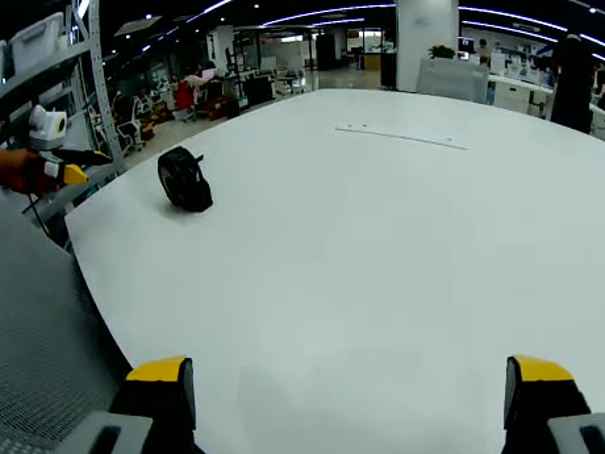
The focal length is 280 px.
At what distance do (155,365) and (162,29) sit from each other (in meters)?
7.259

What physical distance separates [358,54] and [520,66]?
11.405ft

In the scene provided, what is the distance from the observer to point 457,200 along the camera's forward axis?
1.046ft

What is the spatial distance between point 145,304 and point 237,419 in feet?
0.530

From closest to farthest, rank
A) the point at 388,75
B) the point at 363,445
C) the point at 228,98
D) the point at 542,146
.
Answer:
the point at 363,445 → the point at 542,146 → the point at 228,98 → the point at 388,75

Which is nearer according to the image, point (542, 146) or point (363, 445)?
point (363, 445)

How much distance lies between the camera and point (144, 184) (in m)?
0.524

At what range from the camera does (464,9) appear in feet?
13.332

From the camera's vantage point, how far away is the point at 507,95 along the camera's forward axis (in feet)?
6.741

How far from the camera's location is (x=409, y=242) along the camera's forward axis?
0.269 metres

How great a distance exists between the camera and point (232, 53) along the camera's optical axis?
5.290 m

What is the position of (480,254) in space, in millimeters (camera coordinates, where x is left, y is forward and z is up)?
(-176, 236, -28)

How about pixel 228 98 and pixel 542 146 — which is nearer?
pixel 542 146

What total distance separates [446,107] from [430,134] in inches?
14.13

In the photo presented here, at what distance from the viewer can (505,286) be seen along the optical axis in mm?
198

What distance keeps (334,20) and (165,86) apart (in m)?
4.062

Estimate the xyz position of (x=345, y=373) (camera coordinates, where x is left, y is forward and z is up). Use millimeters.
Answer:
(-26, 171, -100)

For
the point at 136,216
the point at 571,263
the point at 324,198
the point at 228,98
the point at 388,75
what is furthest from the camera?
the point at 388,75

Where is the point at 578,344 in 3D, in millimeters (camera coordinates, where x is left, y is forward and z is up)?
(-220, 127, -99)

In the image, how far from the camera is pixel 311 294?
235mm

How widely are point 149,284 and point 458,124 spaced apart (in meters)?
0.732

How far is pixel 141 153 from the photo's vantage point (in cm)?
363.7

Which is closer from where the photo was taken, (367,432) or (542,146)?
(367,432)
